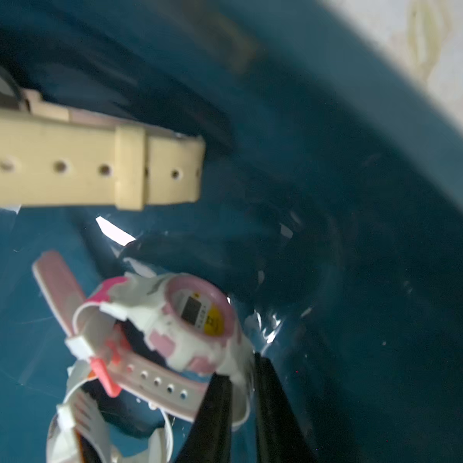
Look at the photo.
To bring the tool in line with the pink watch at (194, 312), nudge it left.
